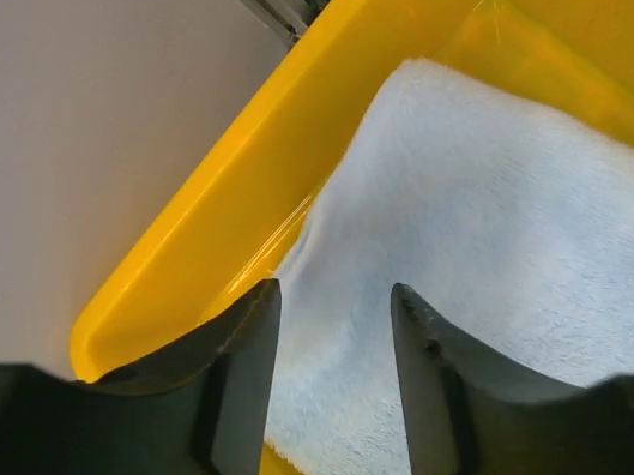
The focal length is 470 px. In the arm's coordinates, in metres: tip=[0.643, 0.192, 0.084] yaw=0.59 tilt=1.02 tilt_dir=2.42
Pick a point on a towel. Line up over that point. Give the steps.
Towel: pixel (556, 241)
Where the gripper would land: (374, 295)
Offset right in the image ≈ 0.067 m
Offset up in the image ≈ 0.020 m
Image right, in the arm's axes = (cos(yaw), sin(yaw)) = (cos(0.59), sin(0.59)) = (0.831, 0.556)
Image up, in the arm's axes = (-sin(yaw), cos(yaw)) = (-0.556, 0.831)
Move = offset right × image right + offset up × image up = 0.067 × (0.831, 0.556) + 0.020 × (-0.556, 0.831) = (0.045, 0.054) m
Goal = tip + move = (0.643, 0.192) + (0.045, 0.054) = (0.688, 0.246) m
Distance to move = √(0.045² + 0.054²) = 0.070 m
Already lined up (within 0.02 m)? 0.070 ≥ 0.02, so no
